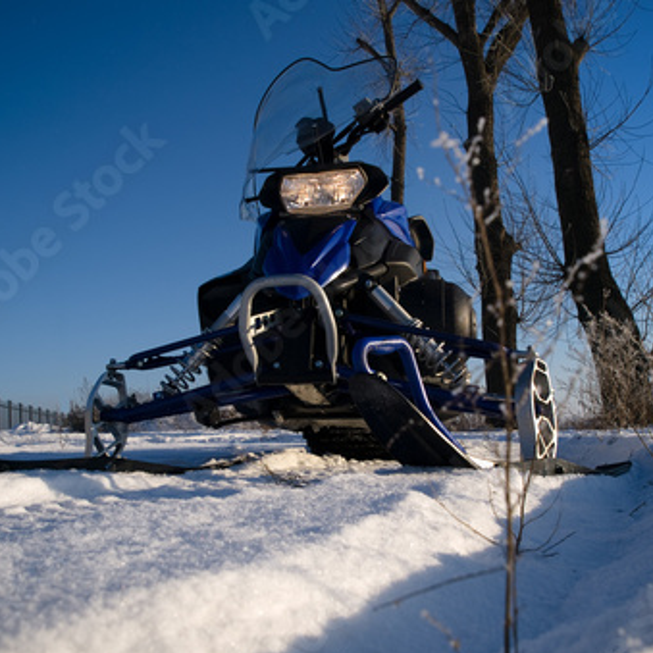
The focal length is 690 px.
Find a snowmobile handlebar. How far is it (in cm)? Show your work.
Pixel: (376, 116)
Endpoints: (339, 147), (420, 81)
Apparent size = √((420 - 339)² + (147 - 81)²) = 104 px
Physical size ≈ 30.9 cm
Distance = focal length × physical size / apparent size = 690 × 30.9 / 104 = 205.0 cm
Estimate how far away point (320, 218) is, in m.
1.776
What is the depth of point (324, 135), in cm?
205.2
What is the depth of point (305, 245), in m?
1.732
